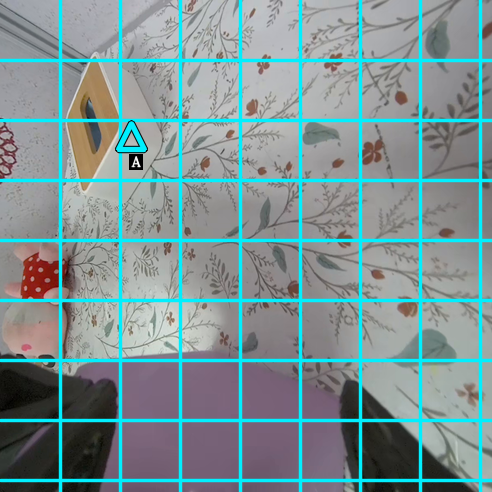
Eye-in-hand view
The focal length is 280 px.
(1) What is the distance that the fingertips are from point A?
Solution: Approximately 0.318 meters.
